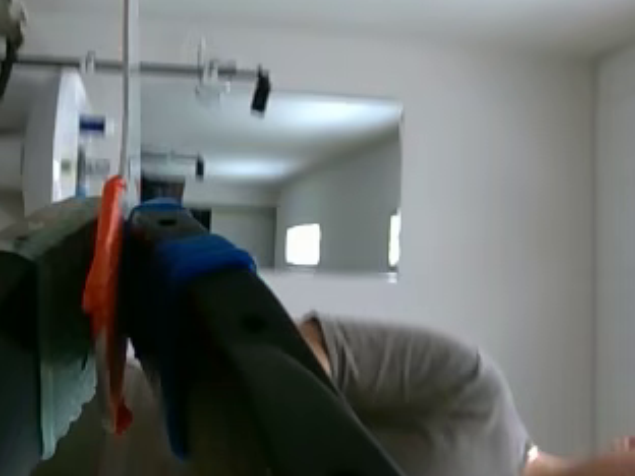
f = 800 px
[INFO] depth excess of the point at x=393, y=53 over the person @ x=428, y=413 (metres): 1.5
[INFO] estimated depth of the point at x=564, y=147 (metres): 2.5
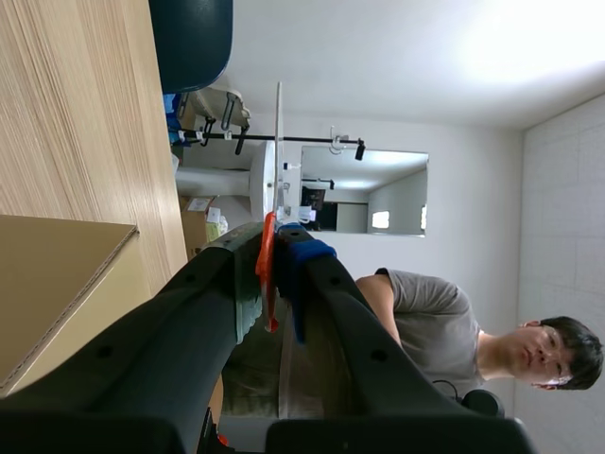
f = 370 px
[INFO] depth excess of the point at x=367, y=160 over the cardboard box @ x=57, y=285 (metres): 2.2
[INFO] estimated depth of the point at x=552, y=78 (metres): 1.6
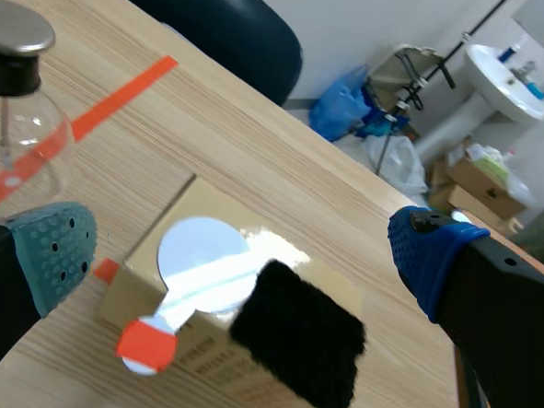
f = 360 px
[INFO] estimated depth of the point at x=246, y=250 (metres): 0.3
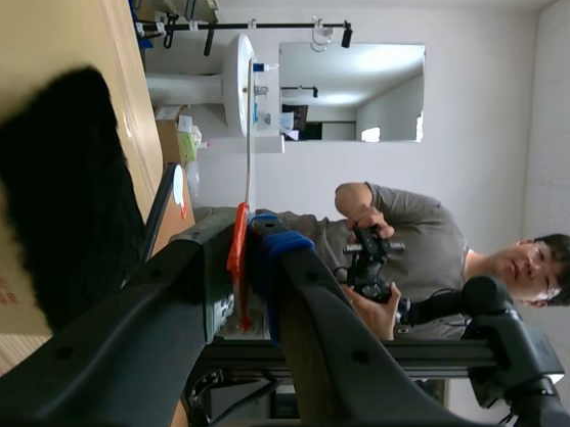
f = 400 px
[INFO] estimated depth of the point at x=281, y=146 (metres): 2.1
